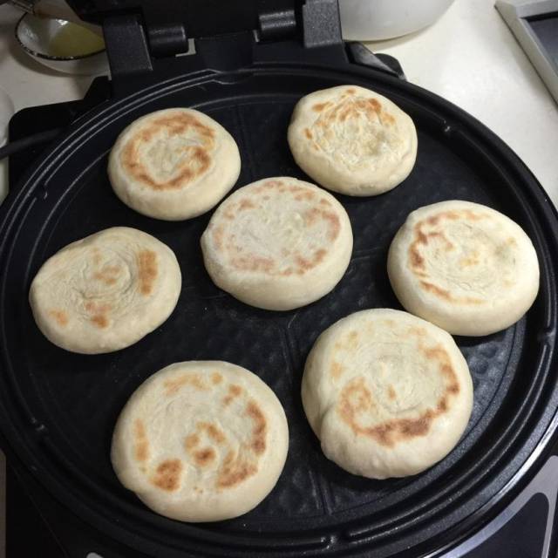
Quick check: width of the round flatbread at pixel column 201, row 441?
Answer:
Approx. 9.1 centimetres
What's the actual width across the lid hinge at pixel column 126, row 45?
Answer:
Approx. 2.9 centimetres
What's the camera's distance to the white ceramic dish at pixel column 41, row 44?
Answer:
Approx. 73.3 centimetres
